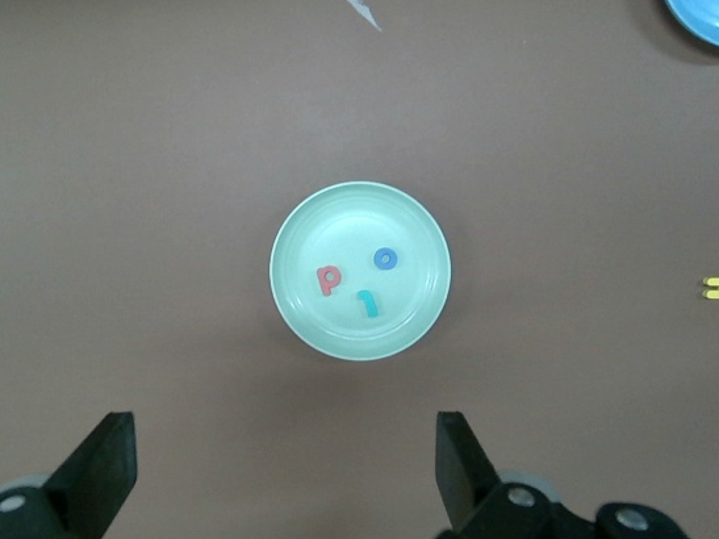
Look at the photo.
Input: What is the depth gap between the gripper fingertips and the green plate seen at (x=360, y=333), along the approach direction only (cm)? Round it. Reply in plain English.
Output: Approx. 40 cm.
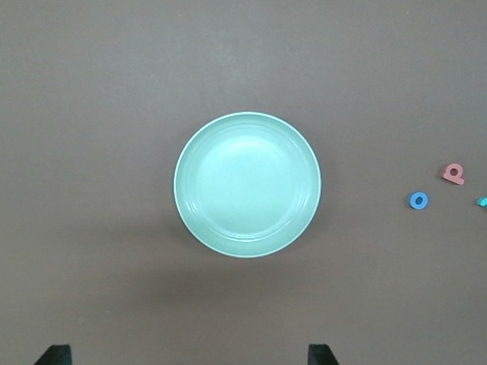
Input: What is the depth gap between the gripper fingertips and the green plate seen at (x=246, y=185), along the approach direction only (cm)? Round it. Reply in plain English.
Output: Approx. 40 cm.
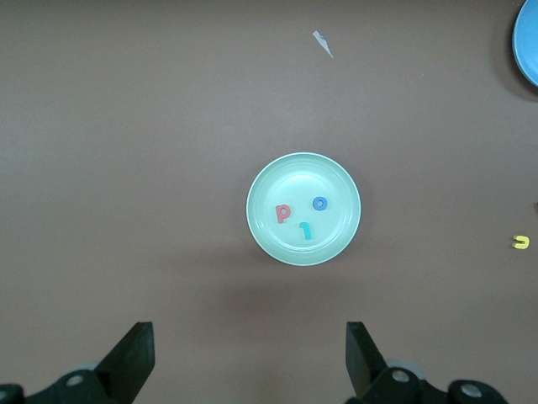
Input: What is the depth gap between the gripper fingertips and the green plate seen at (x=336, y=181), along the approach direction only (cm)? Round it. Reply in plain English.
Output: Approx. 42 cm.
